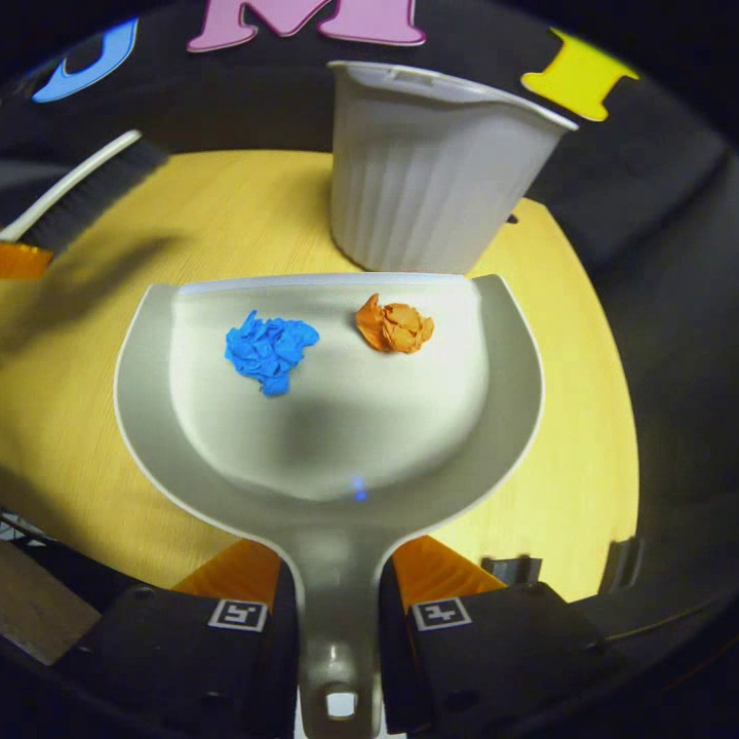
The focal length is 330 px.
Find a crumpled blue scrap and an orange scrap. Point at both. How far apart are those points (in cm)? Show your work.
Crumpled blue scrap: at (269, 349), depth ≈ 17.7 cm
Orange scrap: at (395, 324), depth ≈ 17.1 cm
Gap across the image ≈ 7.0 cm
Depth gap = 17.7 − 17.1 = 0.6 cm
Straight-line distance = √(gap across the image² + depth gap²) = √(7.0² + 0.6²) = 7.0 cm
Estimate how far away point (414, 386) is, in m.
0.17
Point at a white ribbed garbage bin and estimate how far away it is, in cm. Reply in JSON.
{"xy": [430, 180], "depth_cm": 18.9}
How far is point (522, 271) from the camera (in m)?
0.35
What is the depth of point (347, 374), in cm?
17.6
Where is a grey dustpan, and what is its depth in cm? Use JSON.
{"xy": [333, 452], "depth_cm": 16.0}
